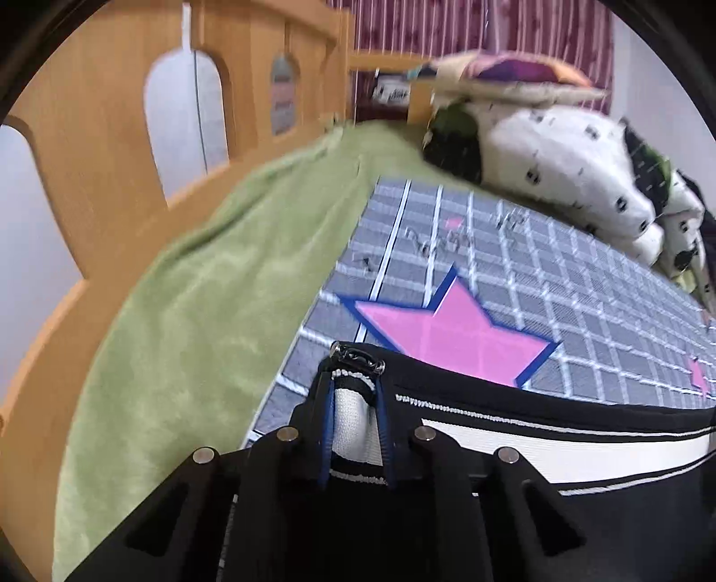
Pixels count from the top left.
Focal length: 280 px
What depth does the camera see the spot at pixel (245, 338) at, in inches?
7 in
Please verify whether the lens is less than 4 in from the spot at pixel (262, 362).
no
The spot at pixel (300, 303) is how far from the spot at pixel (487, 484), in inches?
7 in
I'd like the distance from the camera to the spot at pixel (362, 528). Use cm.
9 cm
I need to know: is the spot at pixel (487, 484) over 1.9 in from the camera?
yes
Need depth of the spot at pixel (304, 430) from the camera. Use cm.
8 cm
